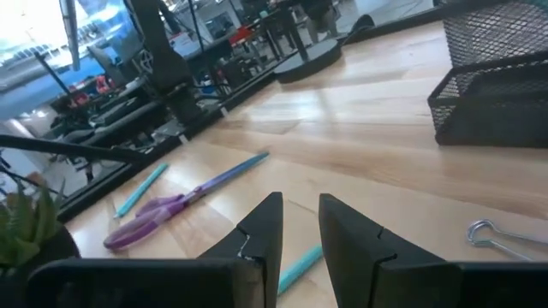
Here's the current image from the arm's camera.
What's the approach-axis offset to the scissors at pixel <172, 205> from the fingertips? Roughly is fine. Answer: 17 cm
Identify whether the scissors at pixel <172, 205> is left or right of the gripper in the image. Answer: left
